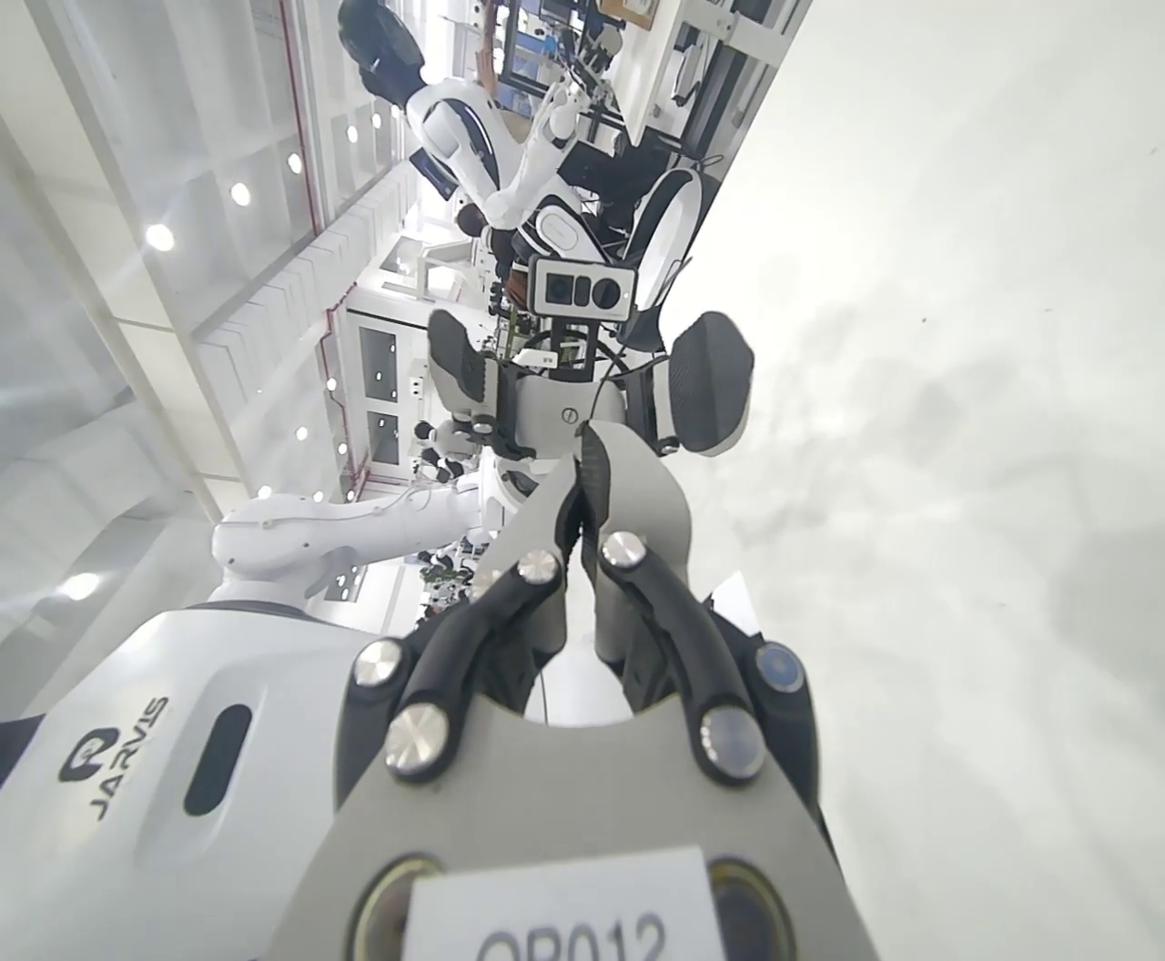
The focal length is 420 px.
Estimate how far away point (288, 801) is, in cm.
30.8
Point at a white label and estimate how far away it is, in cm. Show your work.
Pixel: (629, 905)
Opposite edges: (410, 904), (713, 904)
Apparent size = 713 − 410 = 303 px
True size ≈ 3.4 cm
Distance from the camera = focal length × true size ÷ apparent size = 420 × 3.4 ÷ 303 = 4.7 cm
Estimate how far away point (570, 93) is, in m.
1.108
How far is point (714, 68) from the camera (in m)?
1.790
